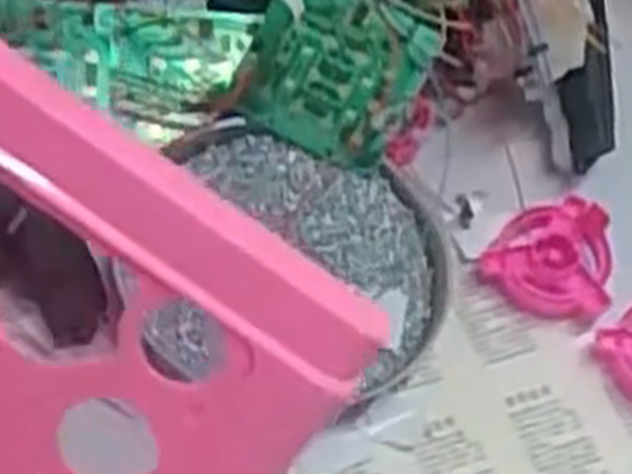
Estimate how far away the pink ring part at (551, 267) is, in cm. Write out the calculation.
Edges: (474, 264), (612, 264)
True size ≈ 5.9 cm
Size in the image = 612 - 474 = 138 px
Focal length ≈ 1310 px
Depth = focal length * true size / size in the image = 1310 * 5.9 / 138 = 56.0 cm
